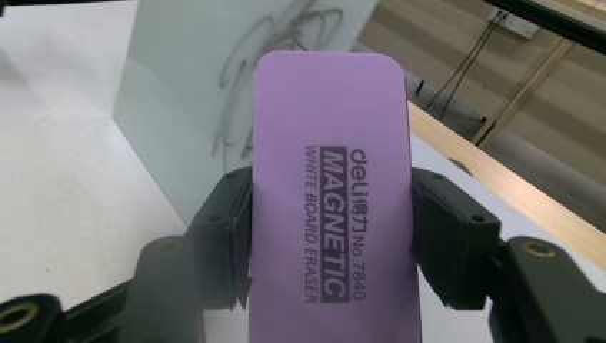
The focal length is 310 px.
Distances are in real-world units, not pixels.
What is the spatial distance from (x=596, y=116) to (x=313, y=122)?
4.959 feet

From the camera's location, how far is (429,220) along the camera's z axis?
76 mm

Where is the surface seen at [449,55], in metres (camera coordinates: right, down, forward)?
(0.641, -0.507, 1.347)

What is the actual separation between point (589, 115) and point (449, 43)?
580 millimetres

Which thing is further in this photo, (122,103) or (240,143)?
(122,103)

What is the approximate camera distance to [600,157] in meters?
1.169

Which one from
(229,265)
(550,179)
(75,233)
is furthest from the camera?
(550,179)

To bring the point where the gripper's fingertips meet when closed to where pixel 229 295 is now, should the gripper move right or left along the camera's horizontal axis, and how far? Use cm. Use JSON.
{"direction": "left", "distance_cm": 2.5}

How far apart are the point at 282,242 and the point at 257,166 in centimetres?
2.1

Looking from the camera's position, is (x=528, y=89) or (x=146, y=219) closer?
(x=146, y=219)

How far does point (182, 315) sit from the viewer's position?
1.90 inches

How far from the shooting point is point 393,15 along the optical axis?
1.426m

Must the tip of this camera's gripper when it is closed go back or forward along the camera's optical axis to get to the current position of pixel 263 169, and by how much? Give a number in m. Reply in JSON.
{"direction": "back", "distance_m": 0.029}

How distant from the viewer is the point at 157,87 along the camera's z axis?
0.868ft

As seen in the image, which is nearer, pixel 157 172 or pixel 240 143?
pixel 240 143

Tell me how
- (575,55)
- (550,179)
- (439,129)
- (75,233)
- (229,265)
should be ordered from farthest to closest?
(550,179) → (575,55) → (439,129) → (75,233) → (229,265)

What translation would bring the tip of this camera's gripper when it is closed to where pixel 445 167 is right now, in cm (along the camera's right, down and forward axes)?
(16.7, -1.0, 26.9)

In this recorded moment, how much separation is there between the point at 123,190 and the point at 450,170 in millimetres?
357

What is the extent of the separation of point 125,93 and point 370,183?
30.3 centimetres

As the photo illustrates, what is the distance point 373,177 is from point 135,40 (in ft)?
0.951

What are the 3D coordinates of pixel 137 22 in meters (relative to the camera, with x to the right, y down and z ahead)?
(-0.147, -0.134, 0.276)

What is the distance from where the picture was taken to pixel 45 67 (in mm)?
360

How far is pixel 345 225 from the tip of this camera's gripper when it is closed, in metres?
0.032

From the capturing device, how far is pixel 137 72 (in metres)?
0.284

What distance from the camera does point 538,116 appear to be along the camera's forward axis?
1243 millimetres

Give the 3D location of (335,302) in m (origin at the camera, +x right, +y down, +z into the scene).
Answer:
(0.008, 0.033, 0.078)

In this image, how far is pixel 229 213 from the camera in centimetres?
6.9
